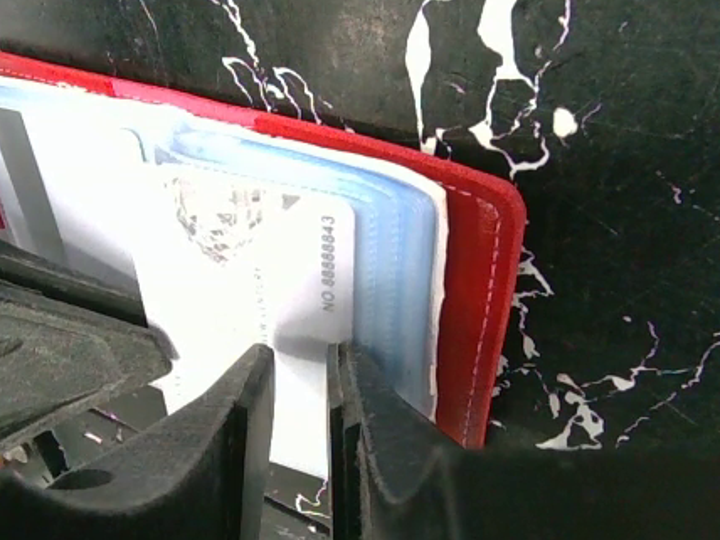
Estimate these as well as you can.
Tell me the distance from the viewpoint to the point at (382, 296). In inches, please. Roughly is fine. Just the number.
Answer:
5
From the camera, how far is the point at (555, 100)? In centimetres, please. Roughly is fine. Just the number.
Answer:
11
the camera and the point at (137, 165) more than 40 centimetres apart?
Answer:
No.
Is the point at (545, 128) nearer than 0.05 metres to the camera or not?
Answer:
No.
